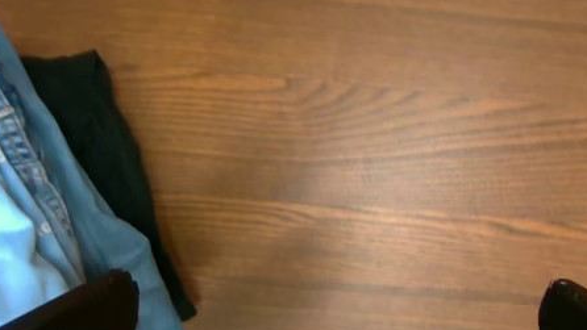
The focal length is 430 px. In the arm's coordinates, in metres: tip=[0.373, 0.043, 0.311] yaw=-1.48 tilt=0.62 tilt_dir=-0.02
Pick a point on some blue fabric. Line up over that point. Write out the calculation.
Blue fabric: at (113, 246)
Spot straight below the gripper: (313, 230)
Offset right in the picture ≈ -0.150 m
Offset up in the picture ≈ -0.008 m
Picture right, in the arm's axes = (cos(yaw), sin(yaw)) = (cos(-1.48), sin(-1.48)) = (0.091, -0.996)
Picture up, in the arm's axes = (-sin(yaw), cos(yaw)) = (0.996, 0.091)
Move = offset right × picture right + offset up × picture up = -0.150 × (0.091, -0.996) + (-0.008) × (0.996, 0.091) = (-0.022, 0.149) m
Goal = tip + move = (0.373, 0.043) + (-0.022, 0.149) = (0.351, 0.192) m
Length of the move = √((-0.022)² + 0.149²) = 0.151 m
Lined up already (within 0.02 m)? 0.151 ≥ 0.02, so no
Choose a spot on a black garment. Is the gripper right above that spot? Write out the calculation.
Black garment: at (70, 78)
Spot straight below the gripper: (313, 230)
Offset right in the picture ≈ -0.207 m
Offset up in the picture ≈ 0.127 m
Picture right, in the arm's axes = (cos(yaw), sin(yaw)) = (cos(-1.48), sin(-1.48)) = (0.091, -0.996)
Picture up, in the arm's axes = (-sin(yaw), cos(yaw)) = (0.996, 0.091)
Move = offset right × picture right + offset up × picture up = -0.207 × (0.091, -0.996) + 0.127 × (0.996, 0.091) = (0.108, 0.218) m
Goal = tip + move = (0.373, 0.043) + (0.108, 0.218) = (0.481, 0.261) m
Length of the move = √(0.108² + 0.218²) = 0.243 m
Lined up (within 0.02 m)? 0.243 ≥ 0.02, so no
